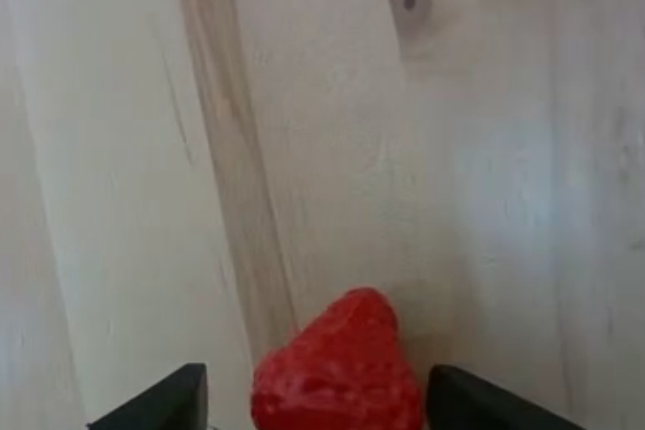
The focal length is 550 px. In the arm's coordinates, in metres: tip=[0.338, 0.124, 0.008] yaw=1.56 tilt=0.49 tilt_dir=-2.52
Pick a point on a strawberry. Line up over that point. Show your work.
Strawberry: at (338, 388)
Where the gripper would land: (322, 387)
Error right in the image ≈ 0.007 m
Error up in the image ≈ 0.003 m
Image right, in the arm's axes = (cos(yaw), sin(yaw)) = (cos(1.56), sin(1.56)) = (0.011, 1.000)
Image up, in the arm's axes = (-sin(yaw), cos(yaw)) = (-1.000, 0.011)
Move = error right * image right + error up * image up = 0.007 * (0.011, 1.000) + 0.003 * (-1.000, 0.011) = (-0.003, 0.007) m
Goal = tip + move = (0.338, 0.124) + (-0.003, 0.007) = (0.335, 0.131) m
Length of the move = sqrt((-0.003)^2 + 0.007^2) = 0.008 m
Lined up already (within 0.02 m)? 0.008 < 0.02, so yes
